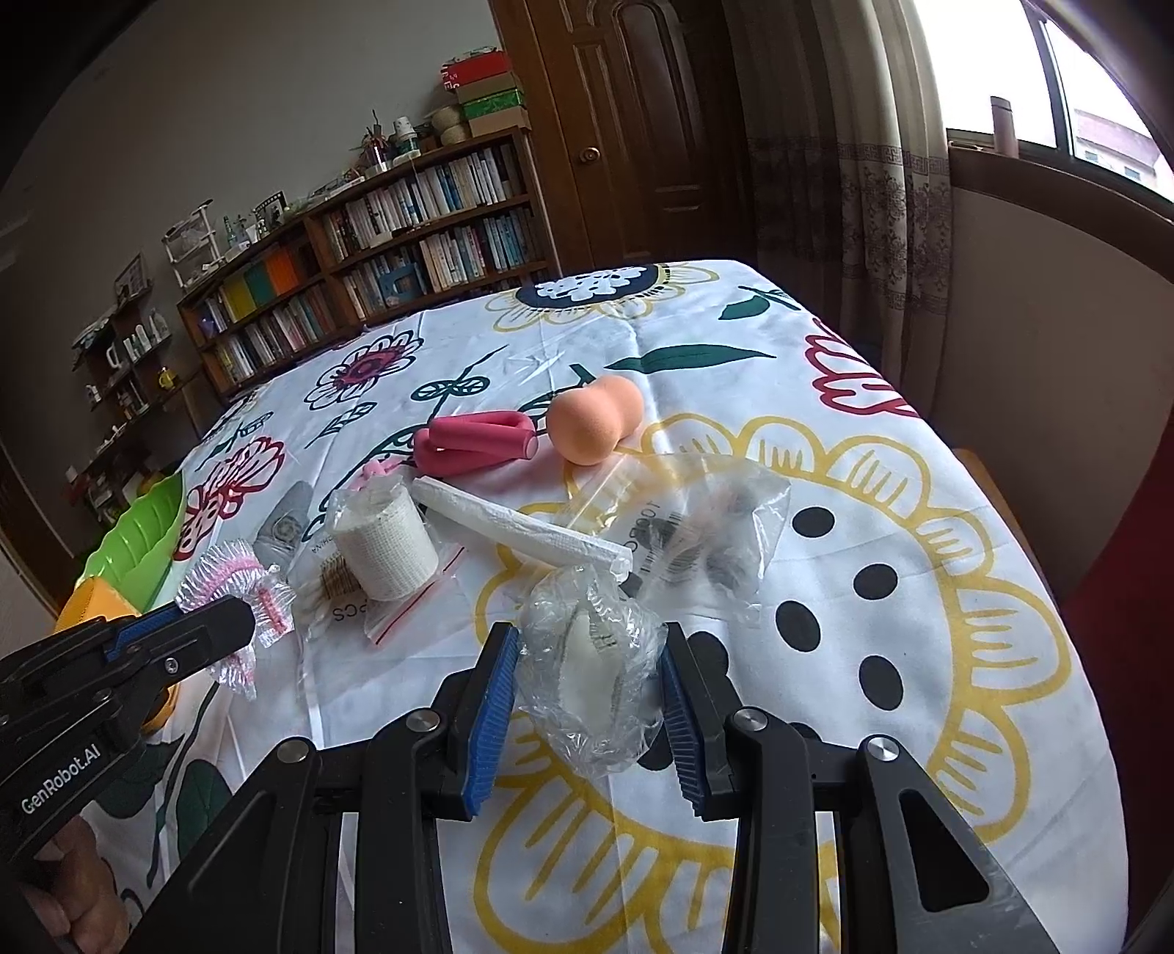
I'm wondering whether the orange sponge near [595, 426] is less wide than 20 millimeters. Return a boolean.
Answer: False
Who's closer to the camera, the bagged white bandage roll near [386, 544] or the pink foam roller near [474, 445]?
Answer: The bagged white bandage roll
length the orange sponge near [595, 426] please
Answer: ~53 millimeters
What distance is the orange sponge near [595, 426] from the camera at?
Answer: ~209 millimeters
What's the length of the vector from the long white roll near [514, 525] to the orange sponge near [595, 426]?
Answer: ~61 millimeters
